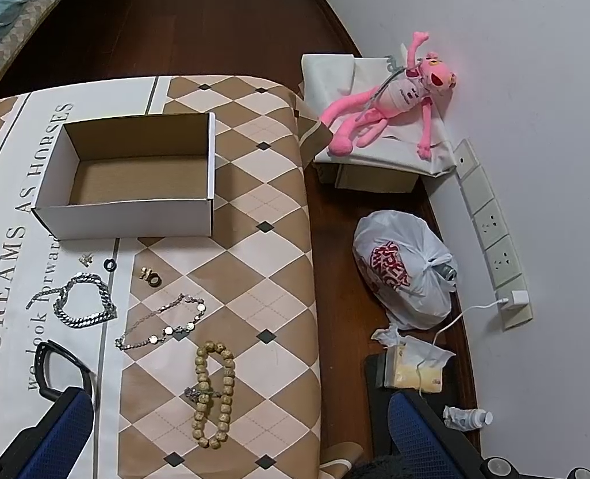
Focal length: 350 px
depth excess of the surface at column 376, row 443 over the surface at column 309, row 424 - 0.389 m
nearest to cam (the surface at column 359, row 348|the surface at column 106, row 90) - The surface at column 106, row 90
the surface at column 426, row 234 depth (from camera) - 0.790 m
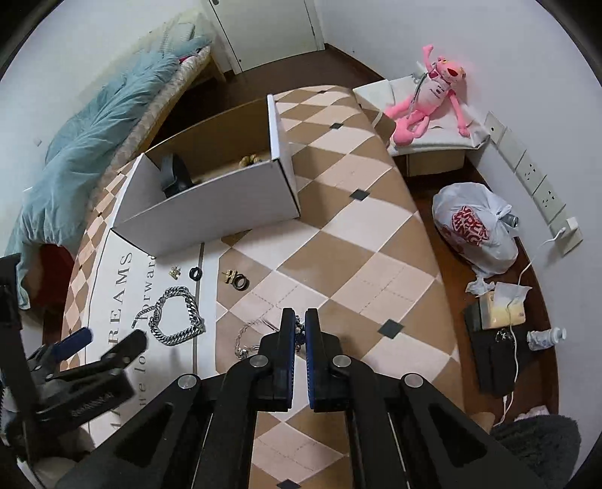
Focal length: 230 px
nearest to cam (the surface at column 278, row 442|the surface at column 188, row 183) - The surface at column 278, row 442
the surface at column 230, row 297 depth (from camera) - 0.188 m
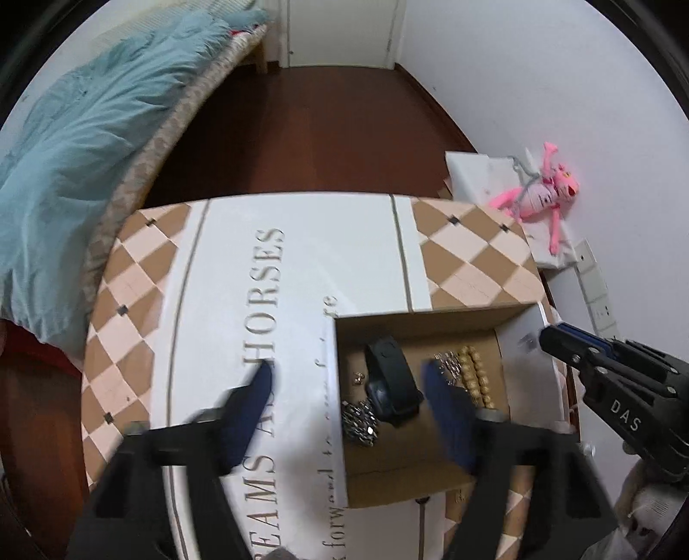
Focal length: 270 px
nearest to cam (the surface at column 221, row 451|the surface at column 277, row 409) - The surface at column 221, row 451
the surface at column 451, row 206 depth (from camera) - 0.308 m
